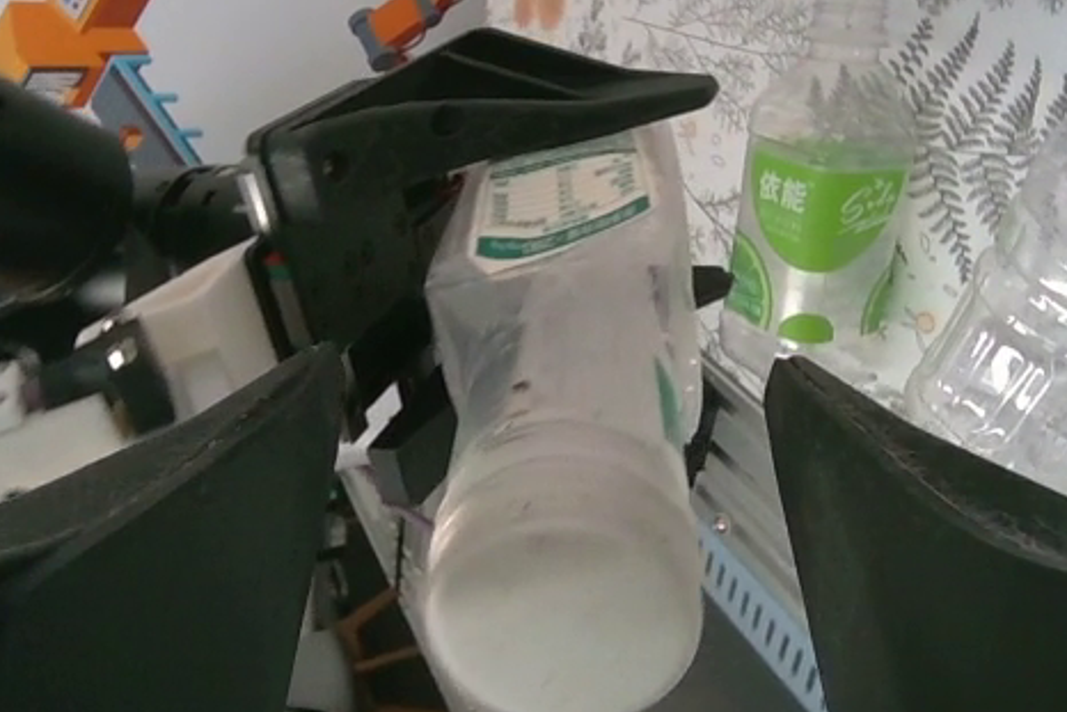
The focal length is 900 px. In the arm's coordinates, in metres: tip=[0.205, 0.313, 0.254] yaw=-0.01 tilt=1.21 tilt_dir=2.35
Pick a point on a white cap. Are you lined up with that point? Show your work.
White cap: pixel (562, 610)
Going straight down, the gripper lands at: (571, 365)
Error right in the picture: about 0.028 m
Error up in the picture: about -0.025 m
Picture right, in the arm's axes = (cos(yaw), sin(yaw)) = (cos(-0.01), sin(-0.01)) = (1.000, -0.010)
Picture up, in the arm's axes = (-sin(yaw), cos(yaw)) = (0.010, 1.000)
Move = error right * picture right + error up * picture up = 0.028 * (1.000, -0.010) + (-0.025) * (0.010, 1.000) = (0.028, -0.025) m
New position = tip + move = (0.205, 0.313) + (0.028, -0.025) = (0.233, 0.288) m
Length of the move = sqrt(0.028^2 + (-0.025)^2) = 0.038 m
Lined up (within 0.02 m)? 0.038 >= 0.02, so no
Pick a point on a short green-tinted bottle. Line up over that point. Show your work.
Short green-tinted bottle: pixel (816, 225)
Going straight down, the gripper lands at: (571, 365)
Error right in the picture: about -0.132 m, after correcting for the viewing angle (in raw pixels, the point is right of the landing spot)
Error up in the picture: about 0.000 m
Picture right, in the arm's axes = (cos(yaw), sin(yaw)) = (cos(-0.01), sin(-0.01)) = (1.000, -0.010)
Picture up, in the arm's axes = (-sin(yaw), cos(yaw)) = (0.010, 1.000)
Move = error right * picture right + error up * picture up = -0.132 * (1.000, -0.010) + 0.000 * (0.010, 1.000) = (-0.132, 0.001) m
New position = tip + move = (0.205, 0.313) + (-0.132, 0.001) = (0.073, 0.314) m
Length of the move = sqrt((-0.132)^2 + 0.001^2) = 0.132 m
Lined up before moving (within 0.02 m)? 0.132 >= 0.02, so no
